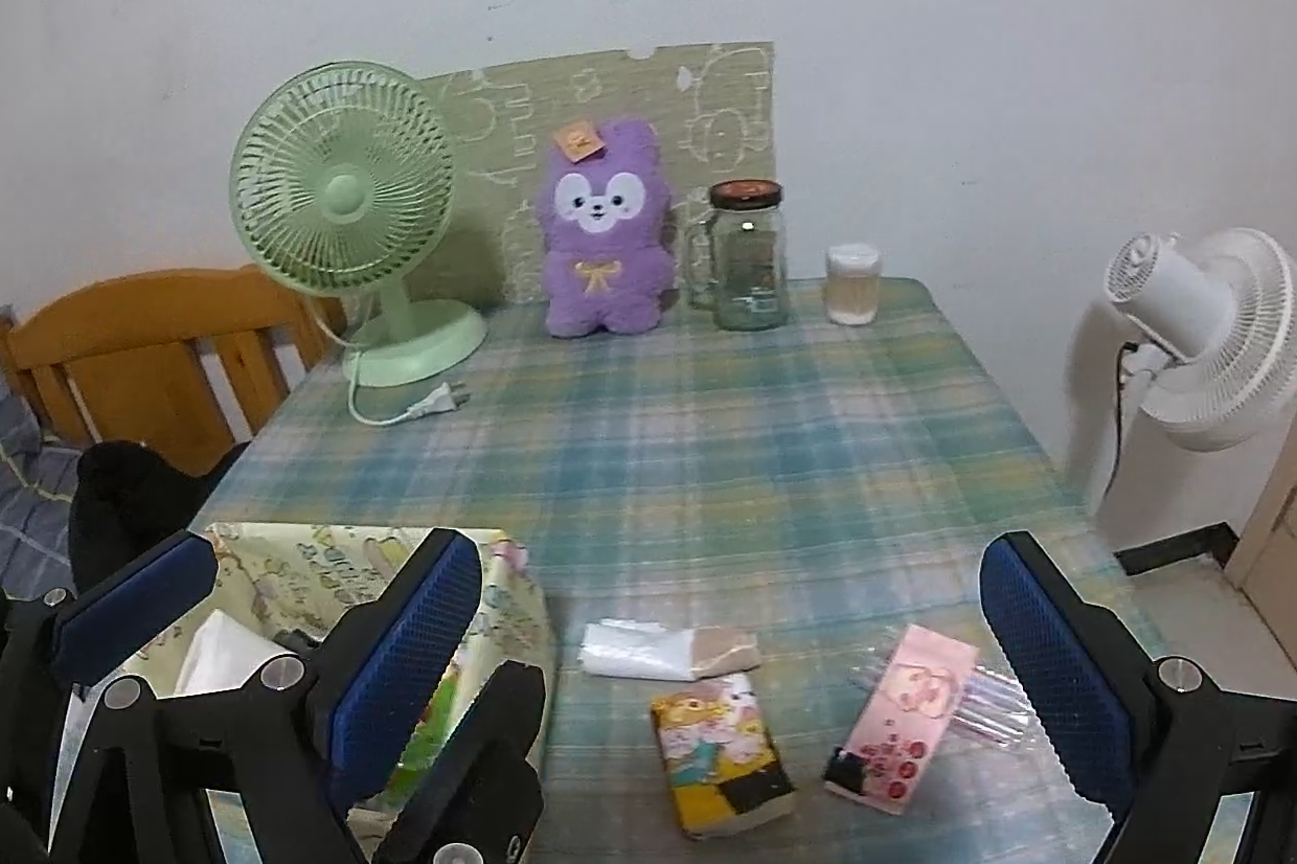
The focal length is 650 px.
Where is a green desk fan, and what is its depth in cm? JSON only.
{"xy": [342, 178], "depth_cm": 45.0}
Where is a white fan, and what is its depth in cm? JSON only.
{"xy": [1225, 305], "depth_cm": 58.9}
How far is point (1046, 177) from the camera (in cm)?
71.2
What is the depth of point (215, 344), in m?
0.701
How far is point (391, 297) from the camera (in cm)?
61.3
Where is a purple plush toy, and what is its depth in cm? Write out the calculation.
Pixel: (604, 206)
Edges: (543, 230), (662, 223)
Span in pixels = √((662 - 543)² + (230 - 223)²) = 119 px
True span ≈ 12.3 cm
Distance from the camera = focal length · true span / span in pixels = 650 · 12.3 / 119 = 67.2 cm
